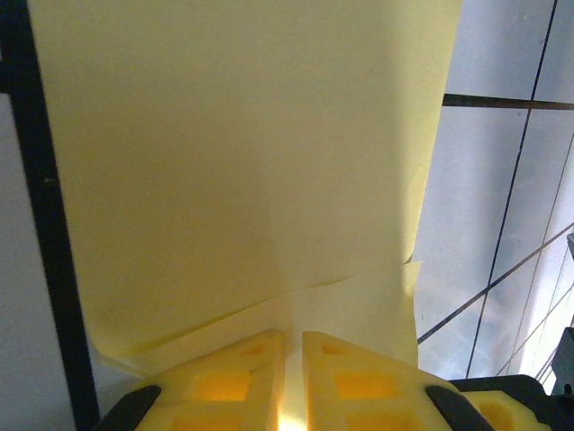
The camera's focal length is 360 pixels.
What's the depth to the point at <449, 225>? -> approx. 5.7 inches
I'd like the distance from the camera to the paper at pixel <241, 152>. -> approx. 2.8 inches
Depth to the point at <306, 206>, please. -> approx. 3.4 inches
Which one is closer to the lens, the point at <383, 323> or the point at <334, 195>, in this image? -> the point at <334, 195>
Okay, the point at <470, 222> versus the point at <476, 44>: which one's closer to the camera? -> the point at <476, 44>
does the point at <206, 233> sit further than 2 inches away from the lens
Reply YES or NO. -> YES
Measure how far the paper at pixel <241, 152> and the point at <306, 206> are from each other. -> approx. 0.9 inches
